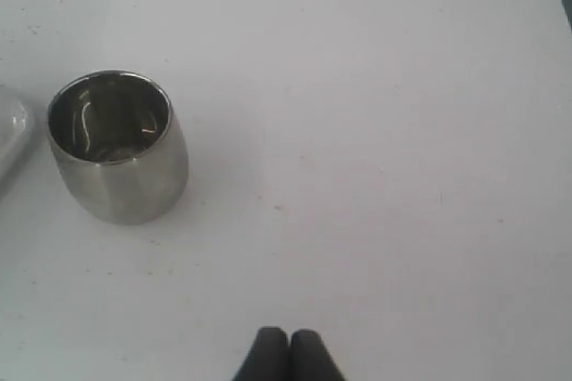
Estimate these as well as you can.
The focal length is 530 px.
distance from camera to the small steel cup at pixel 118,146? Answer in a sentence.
Its depth is about 39.5 cm.

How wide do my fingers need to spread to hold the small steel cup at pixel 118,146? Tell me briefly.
Approximately 7.5 cm.

